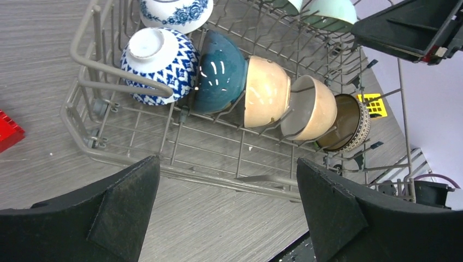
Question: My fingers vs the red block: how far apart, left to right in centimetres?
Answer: left: 25.5 cm

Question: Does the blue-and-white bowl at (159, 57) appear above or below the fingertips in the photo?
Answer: above

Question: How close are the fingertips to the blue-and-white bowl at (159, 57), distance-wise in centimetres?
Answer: 19.7 cm

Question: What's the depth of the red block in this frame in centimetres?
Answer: 27.4 cm

